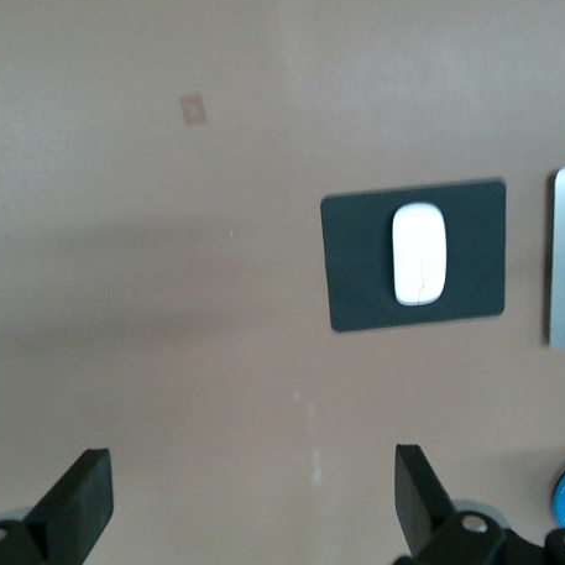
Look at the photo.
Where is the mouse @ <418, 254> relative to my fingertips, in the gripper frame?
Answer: right: 15.7 cm, up: 5.1 cm and forward: 37.5 cm
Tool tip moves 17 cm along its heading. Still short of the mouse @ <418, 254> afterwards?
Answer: yep
